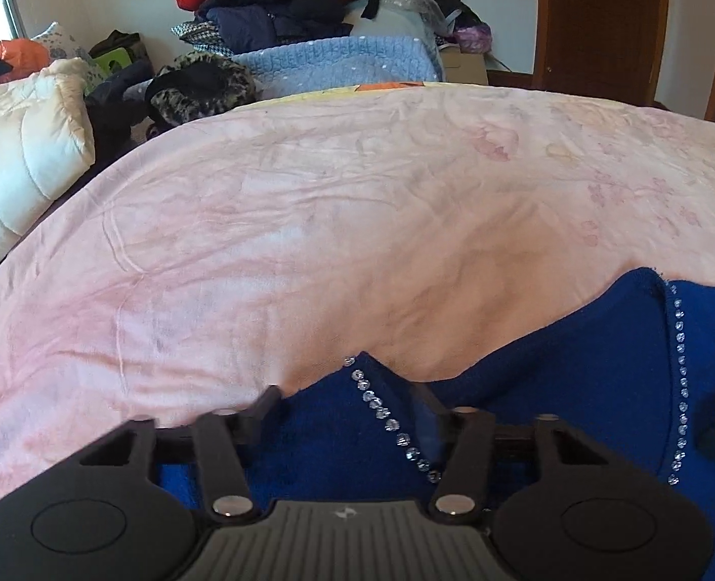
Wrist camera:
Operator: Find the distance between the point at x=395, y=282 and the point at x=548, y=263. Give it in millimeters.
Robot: 89 mm
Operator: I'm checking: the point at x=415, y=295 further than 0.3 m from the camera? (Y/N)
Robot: N
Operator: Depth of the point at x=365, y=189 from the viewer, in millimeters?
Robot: 247 mm
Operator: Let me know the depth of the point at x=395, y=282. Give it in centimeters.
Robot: 19.4 cm
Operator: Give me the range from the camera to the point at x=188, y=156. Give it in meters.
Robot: 0.303 m
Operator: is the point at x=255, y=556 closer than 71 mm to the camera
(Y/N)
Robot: Y
